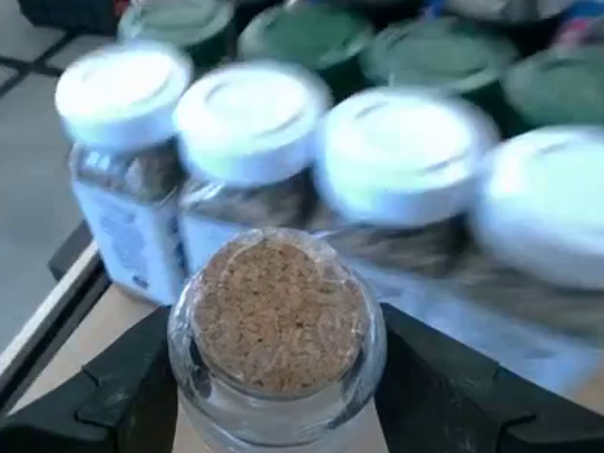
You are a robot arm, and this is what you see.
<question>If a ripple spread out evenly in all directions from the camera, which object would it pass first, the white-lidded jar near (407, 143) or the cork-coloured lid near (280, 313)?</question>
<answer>the cork-coloured lid</answer>
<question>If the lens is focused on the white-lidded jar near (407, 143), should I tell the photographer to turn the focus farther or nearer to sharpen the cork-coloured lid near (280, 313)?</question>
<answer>nearer</answer>
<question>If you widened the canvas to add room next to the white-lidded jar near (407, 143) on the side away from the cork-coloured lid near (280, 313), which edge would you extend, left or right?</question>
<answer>right</answer>
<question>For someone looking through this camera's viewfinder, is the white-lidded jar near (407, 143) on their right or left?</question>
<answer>right</answer>
